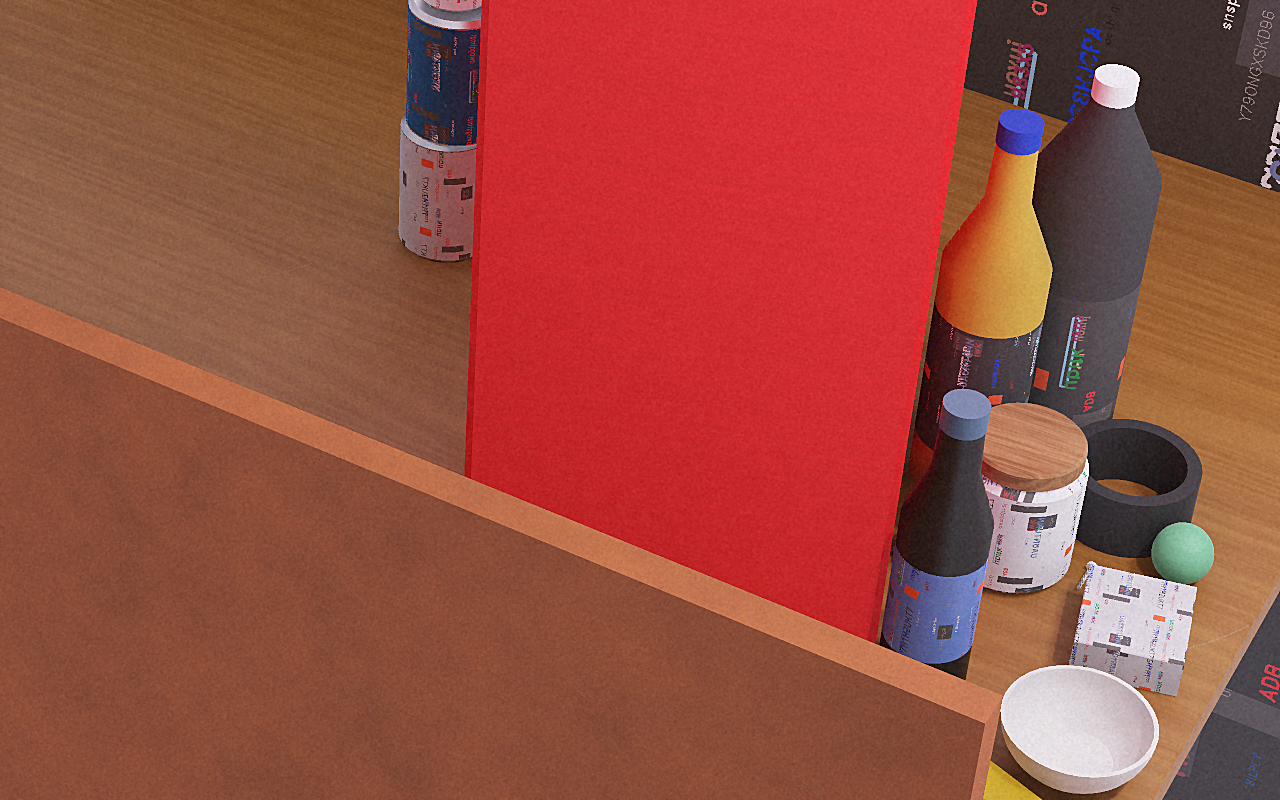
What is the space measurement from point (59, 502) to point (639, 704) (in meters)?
0.34

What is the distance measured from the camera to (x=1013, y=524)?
1960mm

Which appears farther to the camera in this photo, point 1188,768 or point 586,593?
point 1188,768

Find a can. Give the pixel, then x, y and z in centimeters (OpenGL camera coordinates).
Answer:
(443,75), at (-14.5, 24.0, -215.1)

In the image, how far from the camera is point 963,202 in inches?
93.66

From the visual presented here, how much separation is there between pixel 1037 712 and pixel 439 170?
2.098 ft

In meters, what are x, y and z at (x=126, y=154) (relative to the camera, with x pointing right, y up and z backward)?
(-0.415, 0.198, -2.354)

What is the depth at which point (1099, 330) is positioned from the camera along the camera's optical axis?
203.1 centimetres

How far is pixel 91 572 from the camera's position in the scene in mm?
1498

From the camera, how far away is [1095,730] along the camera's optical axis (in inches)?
74.59

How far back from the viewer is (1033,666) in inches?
76.71

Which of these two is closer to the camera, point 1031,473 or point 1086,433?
point 1031,473

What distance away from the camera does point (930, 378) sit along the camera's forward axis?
203.4cm

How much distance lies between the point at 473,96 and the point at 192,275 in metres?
0.26

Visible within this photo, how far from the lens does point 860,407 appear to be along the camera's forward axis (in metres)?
1.79

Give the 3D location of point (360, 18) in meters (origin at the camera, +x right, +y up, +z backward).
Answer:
(-0.244, 0.333, -2.543)

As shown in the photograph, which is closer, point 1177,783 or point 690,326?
point 690,326

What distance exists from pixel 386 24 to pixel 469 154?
14.74 inches
